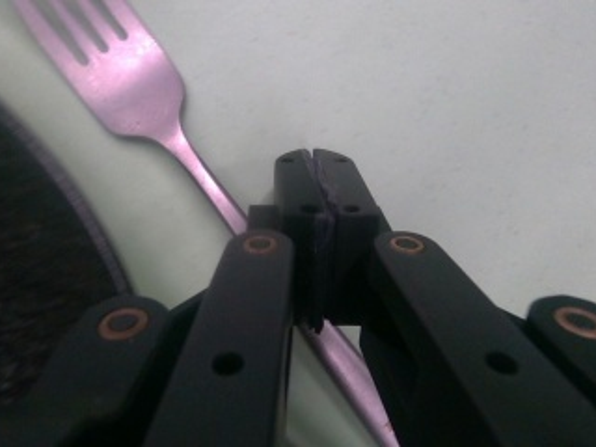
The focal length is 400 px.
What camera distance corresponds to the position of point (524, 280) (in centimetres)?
12.5

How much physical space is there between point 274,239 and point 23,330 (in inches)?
2.29

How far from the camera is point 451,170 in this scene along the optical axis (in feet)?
0.398

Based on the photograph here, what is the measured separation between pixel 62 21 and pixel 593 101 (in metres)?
0.158

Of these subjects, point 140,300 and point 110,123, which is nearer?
point 140,300

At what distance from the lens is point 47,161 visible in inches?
3.17

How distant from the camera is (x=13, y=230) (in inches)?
3.23

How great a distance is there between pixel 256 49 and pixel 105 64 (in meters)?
0.040

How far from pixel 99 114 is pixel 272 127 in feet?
0.149

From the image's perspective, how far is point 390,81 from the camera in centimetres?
11.9

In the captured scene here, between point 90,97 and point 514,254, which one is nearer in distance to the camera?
point 90,97

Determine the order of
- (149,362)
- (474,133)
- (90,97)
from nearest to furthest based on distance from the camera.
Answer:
(149,362)
(90,97)
(474,133)

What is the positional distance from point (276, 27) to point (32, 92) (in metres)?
0.067

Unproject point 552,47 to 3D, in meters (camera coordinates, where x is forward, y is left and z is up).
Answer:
(0.129, -0.080, 0.055)

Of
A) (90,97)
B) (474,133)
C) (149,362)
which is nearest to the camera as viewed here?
(149,362)

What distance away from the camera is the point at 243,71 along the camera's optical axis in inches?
4.35

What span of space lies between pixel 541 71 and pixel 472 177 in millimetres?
42

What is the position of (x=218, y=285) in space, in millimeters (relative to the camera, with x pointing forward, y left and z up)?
(68, 13, -11)

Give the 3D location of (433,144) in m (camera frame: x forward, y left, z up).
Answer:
(0.121, -0.040, 0.023)

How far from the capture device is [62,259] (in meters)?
0.082

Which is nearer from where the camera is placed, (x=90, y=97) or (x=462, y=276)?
(x=462, y=276)

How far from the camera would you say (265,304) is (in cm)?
6.4

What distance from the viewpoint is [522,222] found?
12.5 centimetres
